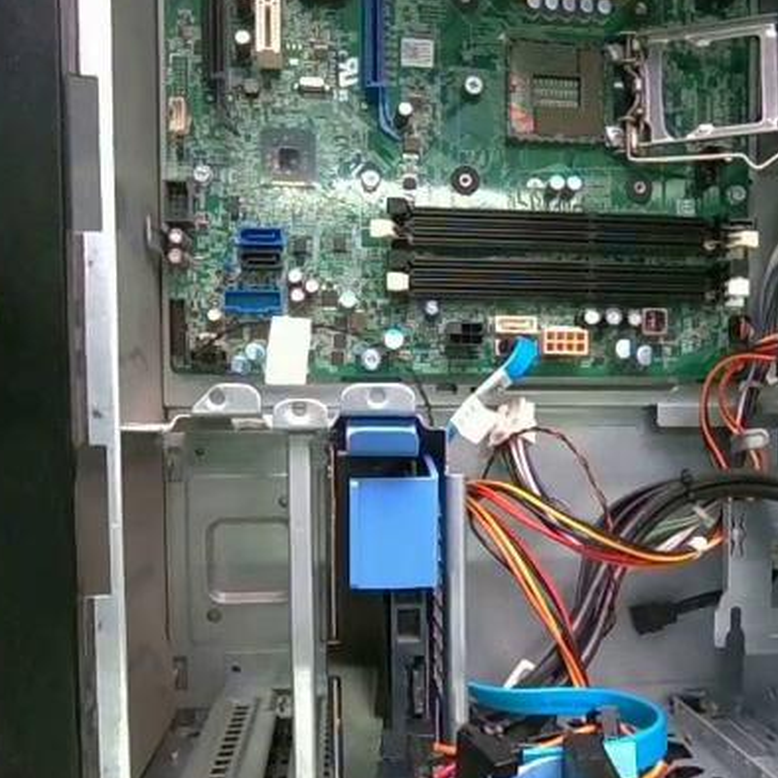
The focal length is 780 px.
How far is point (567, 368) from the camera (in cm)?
32.9
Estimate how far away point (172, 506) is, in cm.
32.4
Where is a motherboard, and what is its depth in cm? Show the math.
Position in the image: (399, 174)
Edges: (166, 178), (747, 178)
Apparent size = 747 - 166 = 581 px
Actual size ~ 24.0 cm
Distance = focal length * actual size / apparent size = 780 * 24.0 / 581 = 32.2 cm
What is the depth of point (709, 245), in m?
0.33
